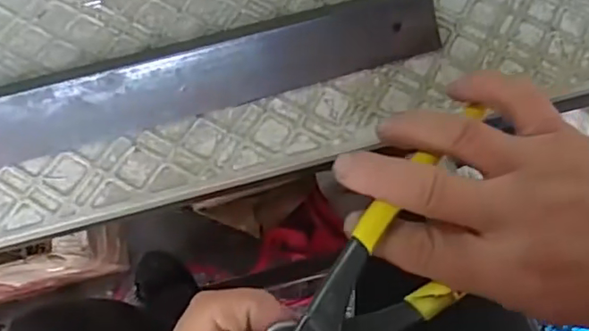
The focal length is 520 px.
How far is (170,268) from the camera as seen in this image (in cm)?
87.1

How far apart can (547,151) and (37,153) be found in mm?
254

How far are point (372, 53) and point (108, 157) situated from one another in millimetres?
154

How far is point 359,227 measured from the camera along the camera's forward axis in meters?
0.23

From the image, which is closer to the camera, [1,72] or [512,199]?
[512,199]

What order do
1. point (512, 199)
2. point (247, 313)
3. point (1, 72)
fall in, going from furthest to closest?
1. point (1, 72)
2. point (247, 313)
3. point (512, 199)

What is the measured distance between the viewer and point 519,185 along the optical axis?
0.649 ft

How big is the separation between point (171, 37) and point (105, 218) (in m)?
0.11

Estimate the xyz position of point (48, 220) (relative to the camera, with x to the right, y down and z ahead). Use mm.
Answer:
(-121, 26, 285)

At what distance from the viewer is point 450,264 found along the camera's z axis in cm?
21.4

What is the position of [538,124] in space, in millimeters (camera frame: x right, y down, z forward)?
(103, -17, 210)

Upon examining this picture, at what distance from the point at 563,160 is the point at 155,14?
242 mm

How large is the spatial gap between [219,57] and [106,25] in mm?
84

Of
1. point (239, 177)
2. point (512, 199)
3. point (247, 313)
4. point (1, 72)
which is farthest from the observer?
point (1, 72)

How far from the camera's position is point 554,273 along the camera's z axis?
0.633 feet

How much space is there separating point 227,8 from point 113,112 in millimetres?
91

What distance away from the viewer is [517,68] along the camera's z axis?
29.0 centimetres

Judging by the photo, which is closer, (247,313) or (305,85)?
(247,313)

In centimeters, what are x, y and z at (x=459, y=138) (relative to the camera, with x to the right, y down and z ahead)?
(6.8, -1.1, 20.8)

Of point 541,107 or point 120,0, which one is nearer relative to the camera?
point 541,107

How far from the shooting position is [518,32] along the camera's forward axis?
0.972 feet

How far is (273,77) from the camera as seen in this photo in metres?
0.29

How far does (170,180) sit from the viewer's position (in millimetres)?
287
